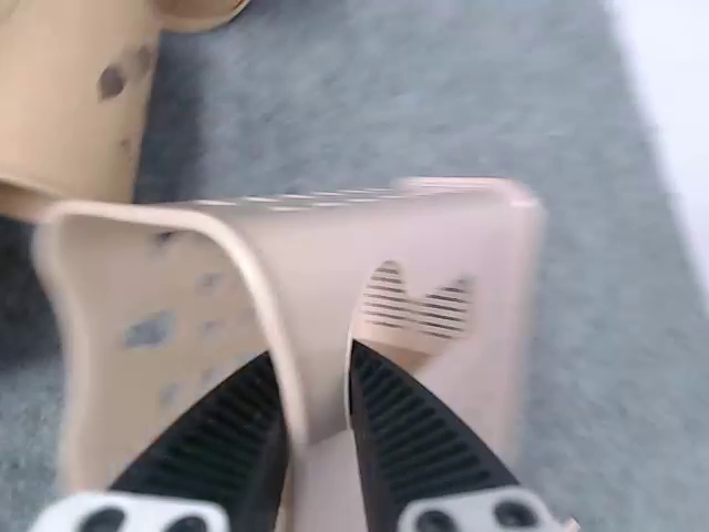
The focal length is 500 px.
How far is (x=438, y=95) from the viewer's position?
0.308 m

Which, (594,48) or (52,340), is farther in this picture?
(594,48)

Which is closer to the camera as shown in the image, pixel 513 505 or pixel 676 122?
pixel 513 505

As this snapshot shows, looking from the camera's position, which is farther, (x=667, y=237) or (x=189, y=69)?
(x=667, y=237)

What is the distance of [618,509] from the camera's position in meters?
0.352

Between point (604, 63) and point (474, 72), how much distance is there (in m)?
0.098

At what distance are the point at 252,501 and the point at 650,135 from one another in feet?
1.215

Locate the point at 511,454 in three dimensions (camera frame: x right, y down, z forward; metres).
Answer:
(0.102, 0.122, 0.320)

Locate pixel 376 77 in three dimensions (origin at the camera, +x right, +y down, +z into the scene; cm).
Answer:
(1.5, -10.9, 29.4)

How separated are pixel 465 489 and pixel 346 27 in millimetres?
269

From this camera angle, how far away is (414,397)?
10.5cm

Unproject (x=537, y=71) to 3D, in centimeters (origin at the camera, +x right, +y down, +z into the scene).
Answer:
(12.5, -12.7, 33.5)

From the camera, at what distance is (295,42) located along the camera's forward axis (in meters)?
0.278

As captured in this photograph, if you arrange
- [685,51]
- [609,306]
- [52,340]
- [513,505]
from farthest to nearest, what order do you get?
[609,306] → [685,51] → [52,340] → [513,505]

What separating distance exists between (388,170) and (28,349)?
206 mm

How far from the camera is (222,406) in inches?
3.99

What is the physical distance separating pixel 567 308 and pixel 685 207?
0.328ft

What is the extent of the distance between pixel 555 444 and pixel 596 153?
0.200 metres

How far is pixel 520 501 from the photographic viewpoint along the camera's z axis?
0.075 metres

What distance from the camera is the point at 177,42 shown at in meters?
0.257

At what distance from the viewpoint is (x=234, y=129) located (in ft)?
0.873

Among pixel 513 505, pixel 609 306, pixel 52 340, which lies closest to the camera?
pixel 513 505

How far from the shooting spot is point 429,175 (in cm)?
30.6
